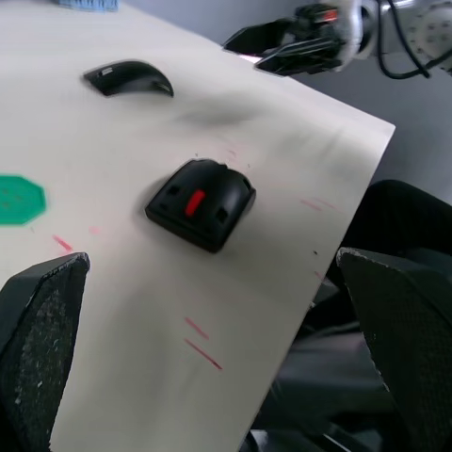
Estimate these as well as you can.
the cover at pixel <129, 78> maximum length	0.10 m
